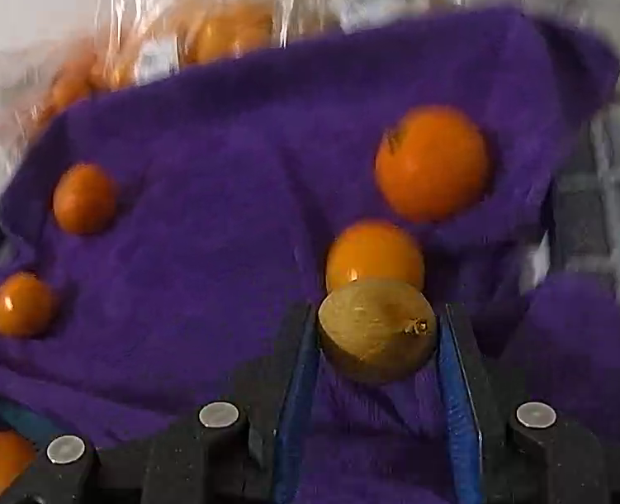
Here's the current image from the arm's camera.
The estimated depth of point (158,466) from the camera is 69 mm.
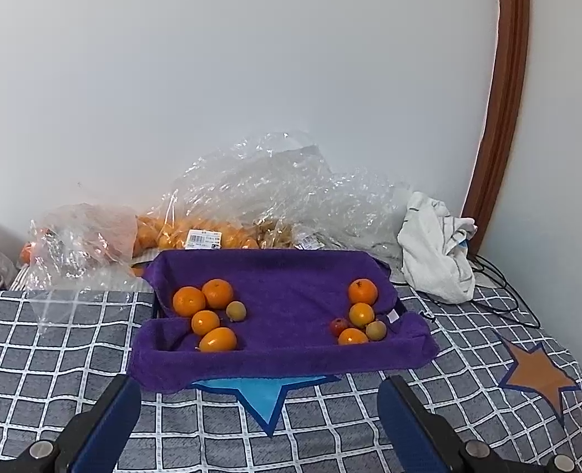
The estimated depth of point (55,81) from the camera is 454 mm.
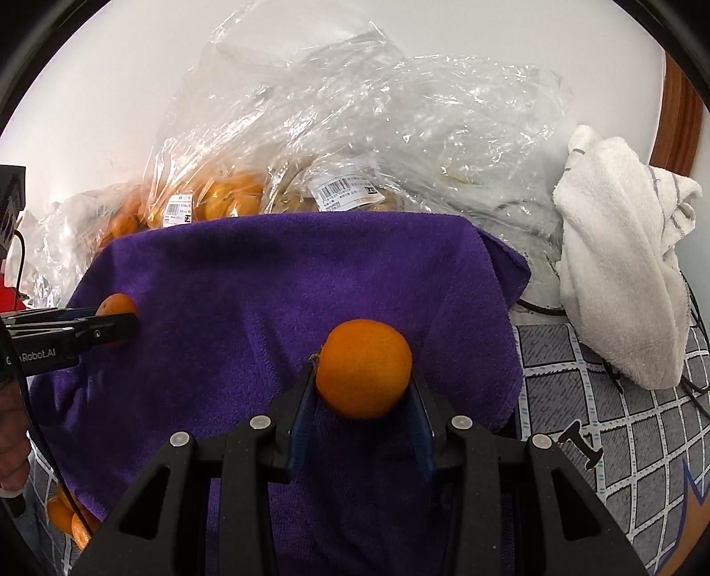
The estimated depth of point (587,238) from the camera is 130 mm.
